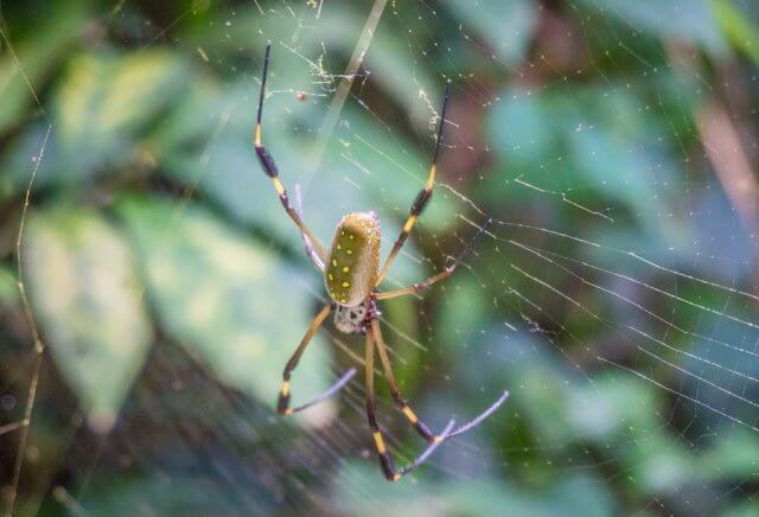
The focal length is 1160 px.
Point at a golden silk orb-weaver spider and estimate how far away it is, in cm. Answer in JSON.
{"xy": [364, 298], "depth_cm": 29.9}
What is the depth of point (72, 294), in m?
0.27
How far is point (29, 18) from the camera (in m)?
0.29
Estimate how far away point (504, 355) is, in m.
0.34
